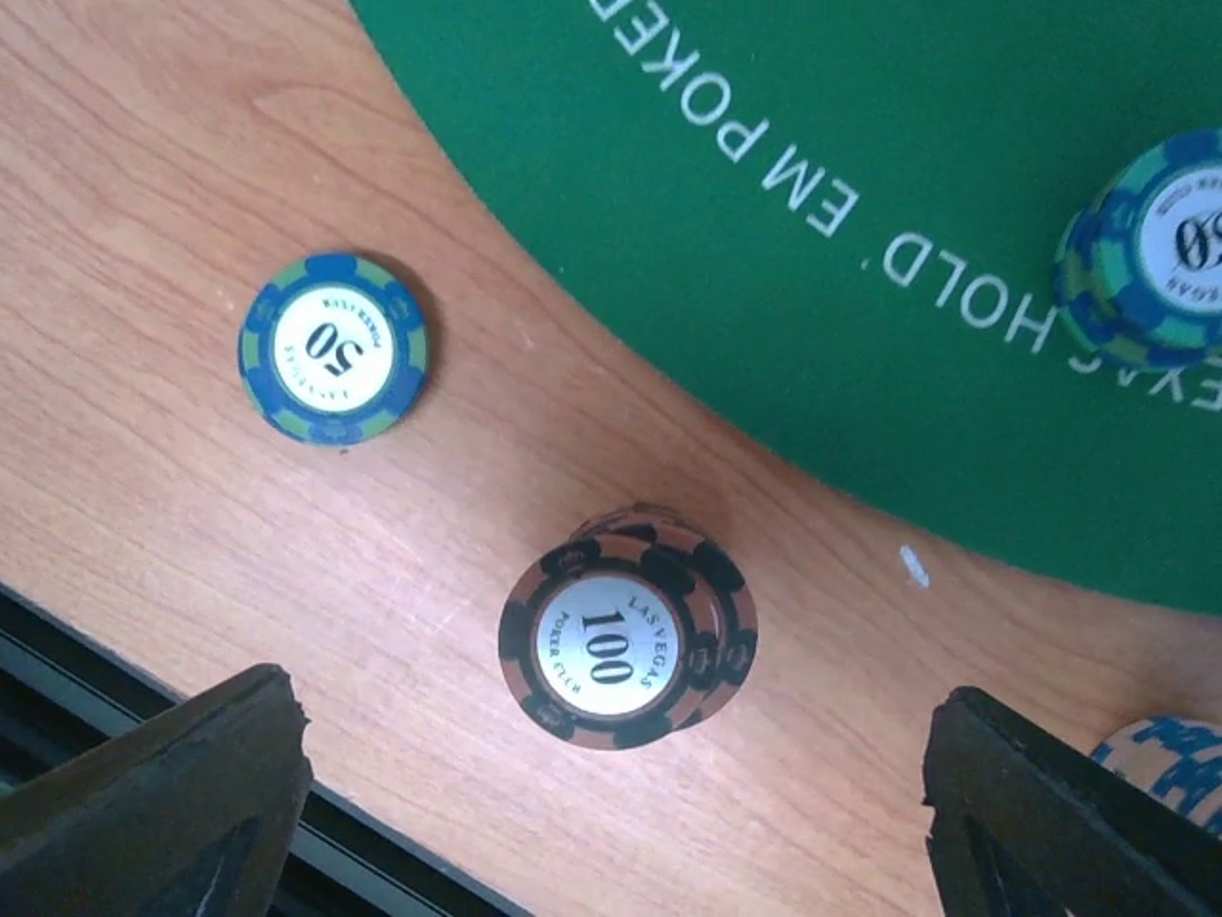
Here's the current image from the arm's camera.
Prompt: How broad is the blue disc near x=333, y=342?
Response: 4.1 centimeters

